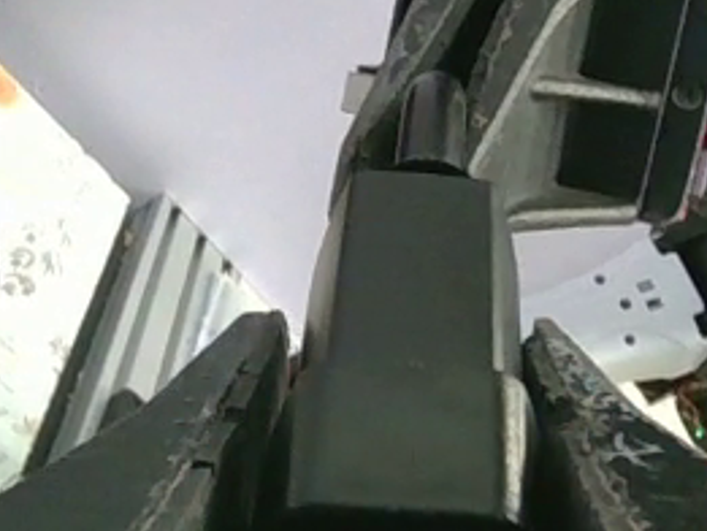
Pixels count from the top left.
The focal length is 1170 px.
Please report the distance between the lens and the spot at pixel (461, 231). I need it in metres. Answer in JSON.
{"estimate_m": 0.124}
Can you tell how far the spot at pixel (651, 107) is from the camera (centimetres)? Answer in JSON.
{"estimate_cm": 22.4}
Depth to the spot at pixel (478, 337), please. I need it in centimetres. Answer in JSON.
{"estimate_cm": 10.8}
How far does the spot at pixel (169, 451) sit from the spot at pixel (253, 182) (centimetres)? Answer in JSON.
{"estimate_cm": 78.5}
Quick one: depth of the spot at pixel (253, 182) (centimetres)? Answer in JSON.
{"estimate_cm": 87.7}
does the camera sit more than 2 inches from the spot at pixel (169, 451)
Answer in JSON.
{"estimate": true}
